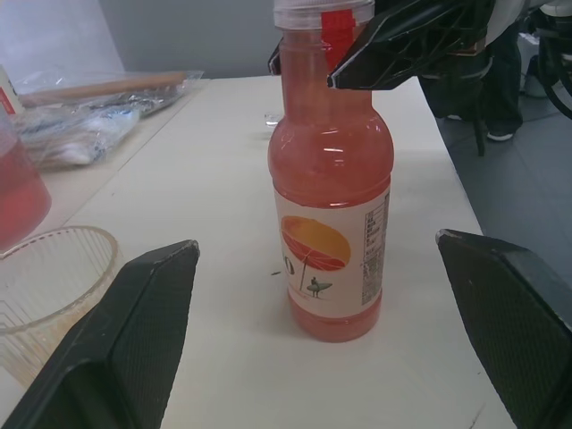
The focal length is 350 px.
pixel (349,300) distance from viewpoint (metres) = 0.20
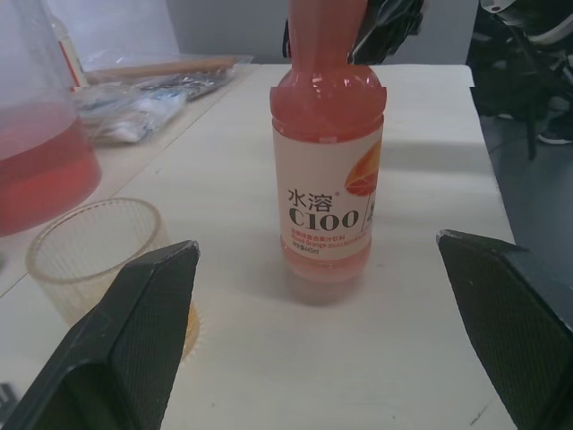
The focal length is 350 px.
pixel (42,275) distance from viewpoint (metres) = 0.17
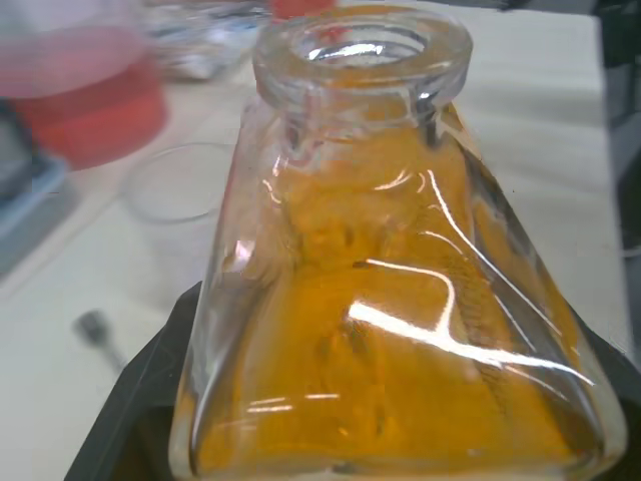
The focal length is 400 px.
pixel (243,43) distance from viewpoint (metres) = 0.49
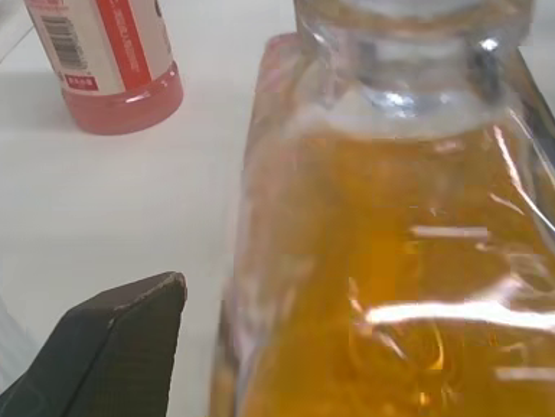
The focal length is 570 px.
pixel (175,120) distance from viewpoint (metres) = 0.31
